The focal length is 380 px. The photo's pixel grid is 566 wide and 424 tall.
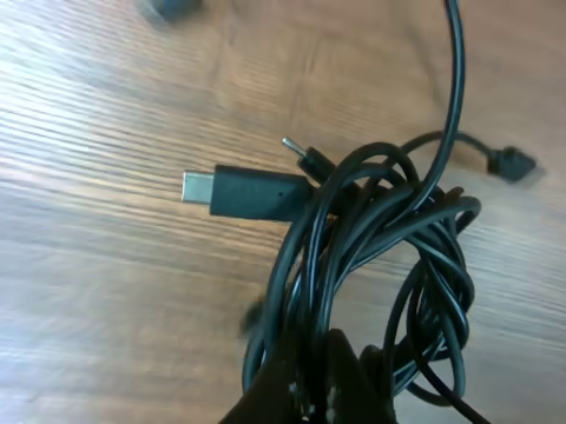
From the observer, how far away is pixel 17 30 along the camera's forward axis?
0.504 ft

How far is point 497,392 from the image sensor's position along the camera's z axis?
208 mm

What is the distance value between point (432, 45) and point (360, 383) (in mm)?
165

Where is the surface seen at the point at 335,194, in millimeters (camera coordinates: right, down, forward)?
(14, -4, 100)

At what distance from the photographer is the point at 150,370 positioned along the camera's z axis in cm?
18.0

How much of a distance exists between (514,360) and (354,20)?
20.3 centimetres

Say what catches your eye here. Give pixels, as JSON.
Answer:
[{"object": "plug", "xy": [237, 192]}]

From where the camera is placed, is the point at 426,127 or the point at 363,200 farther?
the point at 426,127

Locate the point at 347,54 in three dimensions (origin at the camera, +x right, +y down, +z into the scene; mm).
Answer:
(29, -71, 170)

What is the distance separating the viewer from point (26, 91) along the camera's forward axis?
0.157 m

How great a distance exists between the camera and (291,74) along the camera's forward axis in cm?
16.9

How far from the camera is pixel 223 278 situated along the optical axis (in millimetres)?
178

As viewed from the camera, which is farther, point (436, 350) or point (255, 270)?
point (255, 270)

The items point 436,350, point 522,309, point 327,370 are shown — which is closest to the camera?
point 327,370

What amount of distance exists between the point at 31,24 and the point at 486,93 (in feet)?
0.654

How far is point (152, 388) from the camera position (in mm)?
181

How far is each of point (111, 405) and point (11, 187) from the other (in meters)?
0.104

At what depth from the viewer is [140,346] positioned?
0.177 m
